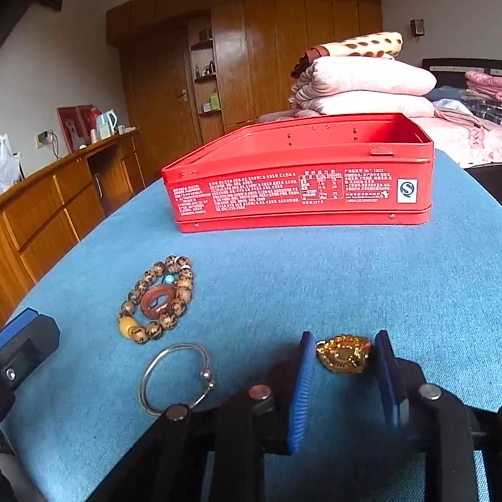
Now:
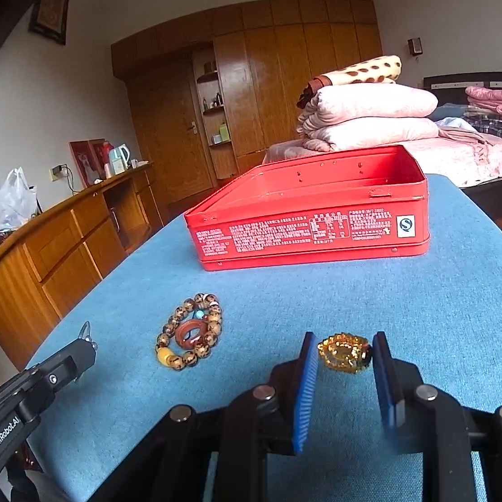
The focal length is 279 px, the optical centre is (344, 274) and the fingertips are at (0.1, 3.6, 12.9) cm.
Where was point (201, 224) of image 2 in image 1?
[178, 180]
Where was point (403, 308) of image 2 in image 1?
[402, 279]
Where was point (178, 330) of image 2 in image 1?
[144, 298]
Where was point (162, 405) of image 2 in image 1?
[124, 384]
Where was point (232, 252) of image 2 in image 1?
[210, 211]
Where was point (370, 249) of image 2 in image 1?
[365, 213]
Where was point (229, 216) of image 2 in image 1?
[209, 171]
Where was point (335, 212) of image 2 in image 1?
[329, 169]
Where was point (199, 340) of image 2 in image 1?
[166, 308]
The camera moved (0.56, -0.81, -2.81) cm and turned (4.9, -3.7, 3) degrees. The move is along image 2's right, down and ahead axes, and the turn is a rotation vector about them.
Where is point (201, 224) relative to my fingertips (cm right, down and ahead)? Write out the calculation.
Match in image 1: (178, 180)
Lens distortion: too large to triangulate
Depth by eye ~ 25.3 cm
Right of the camera ~ -14.5 cm
Down from the camera ~ -5.1 cm
Offset = (right, down, depth) - fingertips = (-14.5, -5.1, 25.3) - (0.1, 3.6, 12.9) = (-14.6, -8.7, 12.4) cm
Is that point where the fingertips would close? no
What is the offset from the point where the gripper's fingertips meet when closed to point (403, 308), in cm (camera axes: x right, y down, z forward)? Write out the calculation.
Match in image 1: (402, 279)
Lens distortion: small
With the camera's turn undone = (402, 279) rotated by (-4.9, 3.7, -3) degrees = (422, 300)
Shift in x = 422 - 403 = 19 px
Pixels from centre = 422 - 344 = 78 px
Depth = (focal length * move right - pixels from centre * move ahead) / shift = (279 * 0.56 - 78 * (-2.81)) / 19 = (156.24 - (-219.18)) / 19 = 375.42 / 19 = 19.8 cm
Right of the camera = (x - centre x) * depth / focal length = (403 - 344) * 19.8 / 279 = 4.2 cm
Down from the camera = (y - centre y) * depth / focal length = (308 - 274) * 19.8 / 279 = 2.4 cm
Offset = (right, down, depth) - fingertips = (4.2, 2.4, 19.8) - (0.1, 3.6, 12.9) = (4.1, -1.2, 6.9) cm
Is that point where the fingertips would close? no
